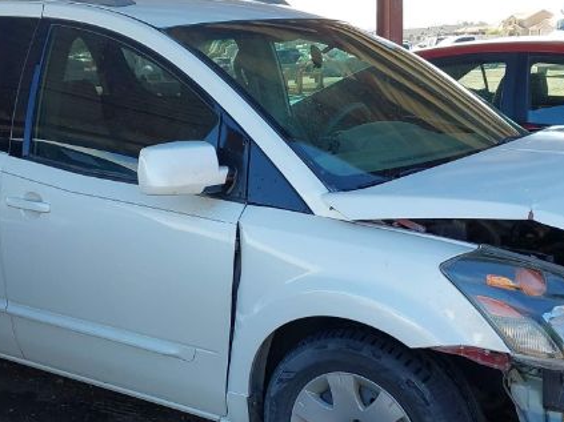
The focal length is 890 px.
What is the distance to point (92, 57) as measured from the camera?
11.6 ft

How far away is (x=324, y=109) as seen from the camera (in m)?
3.44

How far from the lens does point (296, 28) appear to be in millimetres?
3845

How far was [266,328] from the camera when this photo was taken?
2989 millimetres

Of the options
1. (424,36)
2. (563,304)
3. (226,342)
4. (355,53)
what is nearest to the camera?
(563,304)

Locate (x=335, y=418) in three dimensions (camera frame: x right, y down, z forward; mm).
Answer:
(174, 684, 2930)

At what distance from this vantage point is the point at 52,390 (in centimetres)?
432

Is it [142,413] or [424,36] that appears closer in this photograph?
[142,413]

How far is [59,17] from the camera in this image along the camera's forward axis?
11.9 ft

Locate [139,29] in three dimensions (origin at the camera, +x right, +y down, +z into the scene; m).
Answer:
(-0.55, -0.69, 3.41)

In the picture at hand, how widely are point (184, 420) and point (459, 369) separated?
159 cm

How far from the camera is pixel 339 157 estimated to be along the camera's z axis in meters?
3.16

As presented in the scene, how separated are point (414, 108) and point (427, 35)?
2062 inches

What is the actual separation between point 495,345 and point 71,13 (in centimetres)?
215

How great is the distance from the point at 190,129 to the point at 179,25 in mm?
471

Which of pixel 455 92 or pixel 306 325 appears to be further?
pixel 455 92

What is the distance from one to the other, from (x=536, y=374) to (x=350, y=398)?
0.59m

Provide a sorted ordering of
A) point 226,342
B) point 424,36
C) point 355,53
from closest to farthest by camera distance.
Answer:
point 226,342
point 355,53
point 424,36

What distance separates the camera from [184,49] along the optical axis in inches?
130

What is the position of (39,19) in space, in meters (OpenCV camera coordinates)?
(-1.01, -0.80, 3.69)

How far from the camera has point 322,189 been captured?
2967 millimetres

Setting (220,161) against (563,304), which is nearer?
(563,304)

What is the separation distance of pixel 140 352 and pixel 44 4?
1507 millimetres
